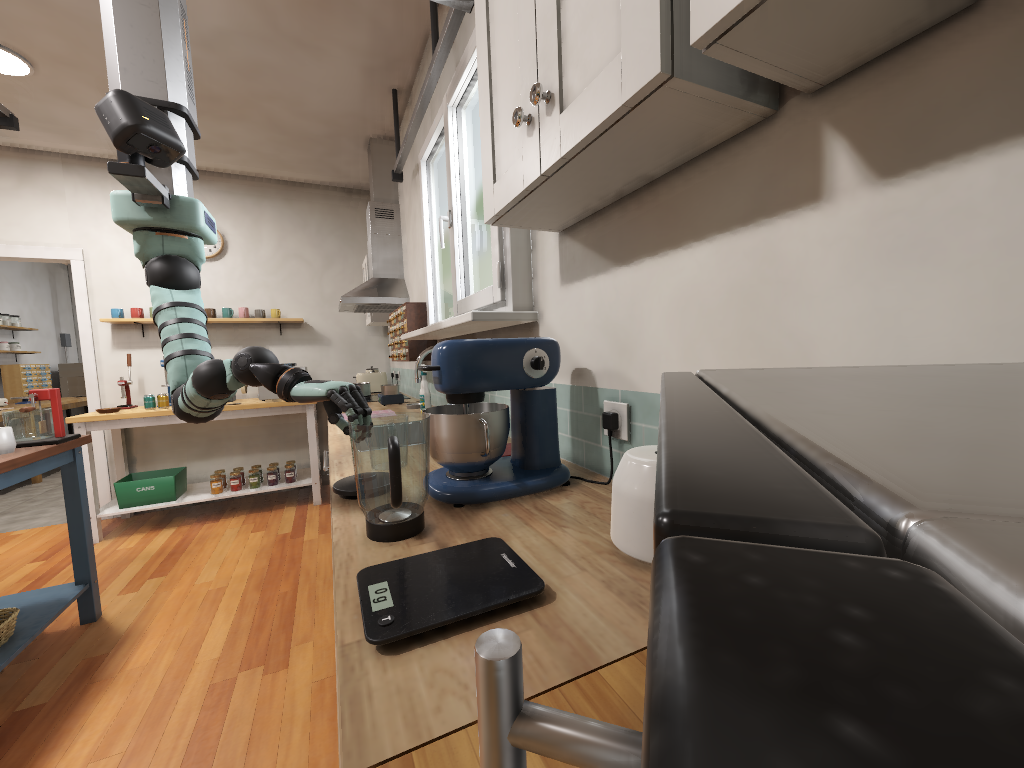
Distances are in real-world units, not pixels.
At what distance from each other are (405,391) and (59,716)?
8.018 ft

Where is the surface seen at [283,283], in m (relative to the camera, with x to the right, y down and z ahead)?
(-2.129, -0.936, 3.778)

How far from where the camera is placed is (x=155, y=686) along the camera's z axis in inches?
61.52

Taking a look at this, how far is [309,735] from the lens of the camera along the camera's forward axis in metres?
1.332

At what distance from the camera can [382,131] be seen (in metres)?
3.005

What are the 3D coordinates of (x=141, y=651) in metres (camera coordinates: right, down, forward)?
(-1.607, 1.160, 1.759)

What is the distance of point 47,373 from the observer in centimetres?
550.1

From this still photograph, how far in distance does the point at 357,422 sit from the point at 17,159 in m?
4.488

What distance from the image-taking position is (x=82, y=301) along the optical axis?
3.199 meters

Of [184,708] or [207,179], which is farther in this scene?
[207,179]

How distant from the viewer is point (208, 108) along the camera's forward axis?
104.48 inches

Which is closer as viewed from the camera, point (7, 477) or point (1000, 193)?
point (1000, 193)

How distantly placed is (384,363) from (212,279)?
1615mm

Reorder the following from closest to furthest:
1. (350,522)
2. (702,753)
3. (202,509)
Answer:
(702,753), (350,522), (202,509)

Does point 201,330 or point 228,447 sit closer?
point 201,330

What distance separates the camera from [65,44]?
2.087 m

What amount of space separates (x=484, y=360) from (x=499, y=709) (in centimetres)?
80.2

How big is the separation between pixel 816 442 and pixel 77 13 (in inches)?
129.75

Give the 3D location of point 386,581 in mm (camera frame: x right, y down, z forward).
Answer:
(-166, 262, 538)

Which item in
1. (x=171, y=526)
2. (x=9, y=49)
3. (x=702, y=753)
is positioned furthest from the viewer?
(x=171, y=526)

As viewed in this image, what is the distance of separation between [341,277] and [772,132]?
4025 mm

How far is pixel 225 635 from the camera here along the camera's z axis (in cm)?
184.1

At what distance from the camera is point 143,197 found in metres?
0.931
